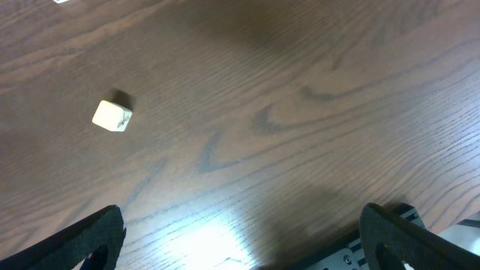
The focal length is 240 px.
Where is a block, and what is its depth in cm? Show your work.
Pixel: (112, 116)
Endpoints: (106, 129), (117, 105)
Size in the image = √((117 − 106)² + (129 − 105)²) = 26 px
True size ≈ 3.2 cm
Distance from the camera = focal length × true size / size in the image = 240 × 3.2 / 26 = 29.5 cm
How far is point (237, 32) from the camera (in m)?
0.330
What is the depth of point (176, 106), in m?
0.328
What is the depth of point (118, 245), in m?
0.093
